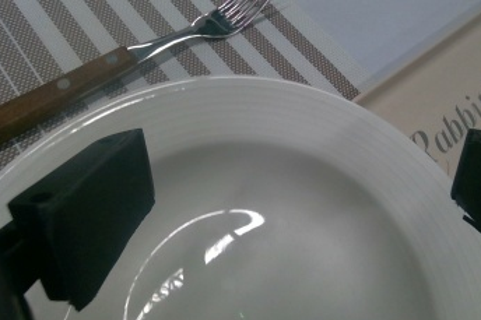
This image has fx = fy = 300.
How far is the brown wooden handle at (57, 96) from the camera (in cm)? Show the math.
True size ≈ 1.5 cm
Edge pixels: (50, 81), (63, 107)
Size in the image = √((63 − 50)² + (107 − 81)²) = 29 px
Depth = focal length × true size / size in the image = 300 × 1.5 / 29 = 15.5 cm
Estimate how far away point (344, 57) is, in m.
0.203
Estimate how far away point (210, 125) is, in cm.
13.5
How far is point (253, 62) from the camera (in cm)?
19.1
